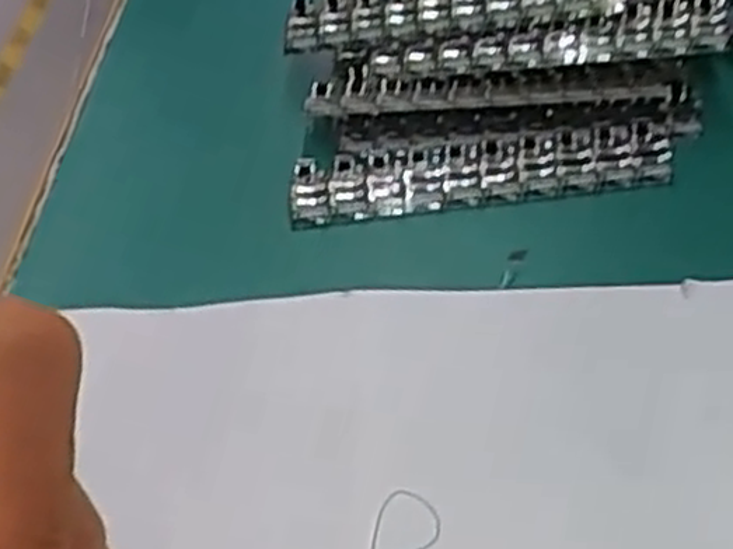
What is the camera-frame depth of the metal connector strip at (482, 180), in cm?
31.0
